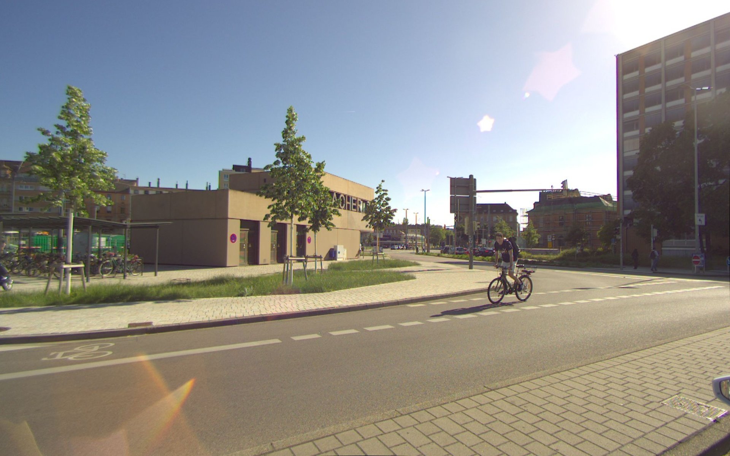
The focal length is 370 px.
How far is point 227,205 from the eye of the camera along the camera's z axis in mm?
22642

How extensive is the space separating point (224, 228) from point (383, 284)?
13.7 meters

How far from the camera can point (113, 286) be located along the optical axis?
10573 millimetres

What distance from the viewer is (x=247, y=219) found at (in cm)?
2463

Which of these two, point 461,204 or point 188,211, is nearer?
point 188,211

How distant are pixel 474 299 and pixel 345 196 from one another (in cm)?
2797

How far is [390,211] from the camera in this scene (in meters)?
26.0

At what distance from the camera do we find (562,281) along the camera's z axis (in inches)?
578

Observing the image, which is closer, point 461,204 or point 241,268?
point 241,268

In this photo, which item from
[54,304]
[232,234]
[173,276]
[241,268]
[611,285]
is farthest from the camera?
[232,234]

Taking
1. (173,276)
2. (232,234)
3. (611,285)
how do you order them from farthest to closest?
1. (232,234)
2. (173,276)
3. (611,285)

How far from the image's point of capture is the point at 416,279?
48.1 ft

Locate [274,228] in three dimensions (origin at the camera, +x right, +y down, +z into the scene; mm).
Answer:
(-6781, -142, 27126)

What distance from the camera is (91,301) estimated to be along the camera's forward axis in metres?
9.37

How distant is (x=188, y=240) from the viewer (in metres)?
23.9

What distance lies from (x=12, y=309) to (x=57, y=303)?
3.39 ft

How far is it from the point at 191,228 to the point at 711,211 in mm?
47778

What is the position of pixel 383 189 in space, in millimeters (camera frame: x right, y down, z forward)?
(1116, -2770, 26143)

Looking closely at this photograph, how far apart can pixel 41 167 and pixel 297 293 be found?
733 cm

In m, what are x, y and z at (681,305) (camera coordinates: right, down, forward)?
(7.27, 1.67, 8.66)

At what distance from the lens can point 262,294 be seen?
34.1 feet

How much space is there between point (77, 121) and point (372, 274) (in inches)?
423

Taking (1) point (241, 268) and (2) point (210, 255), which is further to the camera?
(2) point (210, 255)
